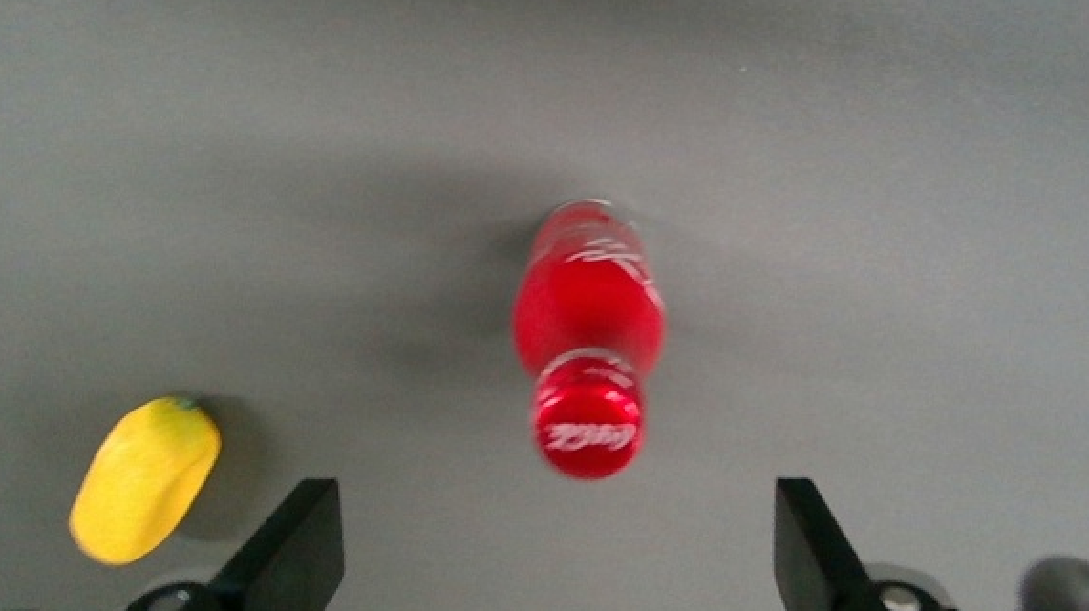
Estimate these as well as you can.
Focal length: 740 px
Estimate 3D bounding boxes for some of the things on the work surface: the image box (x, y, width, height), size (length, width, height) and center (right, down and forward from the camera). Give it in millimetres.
1. red bottle: [514, 200, 151, 279]; [43, 37, 180]; [14, -6, 254] mm
2. yellow mango: [69, 397, 151, 168]; [66, 41, 47]; [-179, 77, 359] mm

